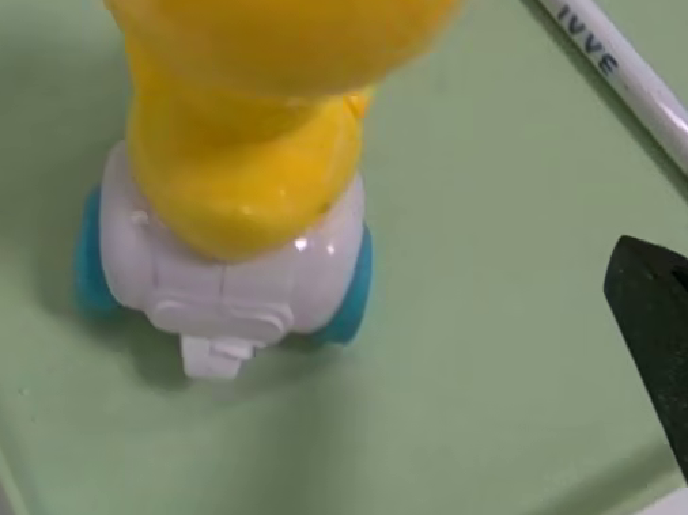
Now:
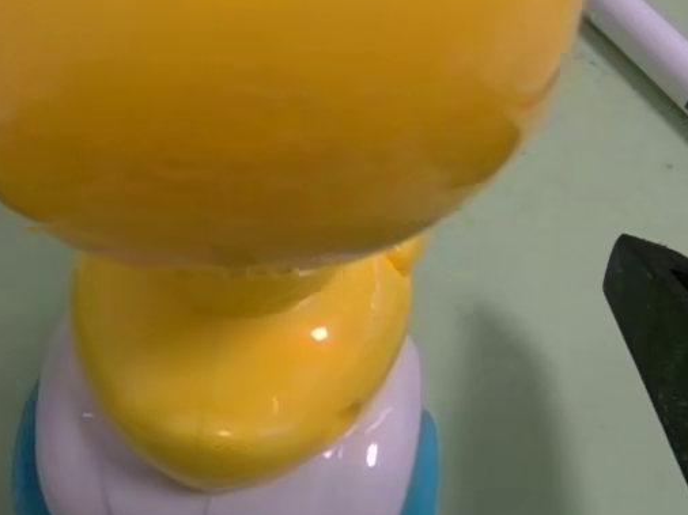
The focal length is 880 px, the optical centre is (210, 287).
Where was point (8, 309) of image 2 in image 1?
[45, 154]
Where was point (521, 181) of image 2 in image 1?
[434, 69]
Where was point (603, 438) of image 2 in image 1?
[481, 254]
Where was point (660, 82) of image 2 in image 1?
out of view
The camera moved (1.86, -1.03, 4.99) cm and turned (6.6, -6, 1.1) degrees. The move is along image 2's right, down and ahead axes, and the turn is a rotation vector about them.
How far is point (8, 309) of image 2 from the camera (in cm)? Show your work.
Same point in image 1: (45, 154)
Lens distortion: small
Corrected for the turn = (45, 154) rotated by (-6.6, 6, -1.1) degrees = (139, 260)
Shift in x = 139 - 8 = 131 px
Pixels from centre = 139 - 210 = -71 px
Depth = (focal length * move right - pixels from centre * move ahead) / shift = (880 * 1.86 - (-71) * 4.99) / 131 = (1636.8 - (-354.29)) / 131 = 1991.09 / 131 = 15.2 cm
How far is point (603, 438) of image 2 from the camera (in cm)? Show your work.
Same point in image 1: (481, 254)
Lens distortion: small
Corrected for the turn = (481, 254) rotated by (-6.6, 6, -1.1) degrees = (587, 350)
Shift in y = 350 - 438 = -88 px
Pixels from centre = 350 - 287 = 63 px
Depth = (focal length * move down - pixels from centre * move ahead) / shift = (880 * (-1.03) - 63 * 4.99) / (-88) = (-906.4 - 314.37) / (-88) = -1220.77 / (-88) = 13.9 cm
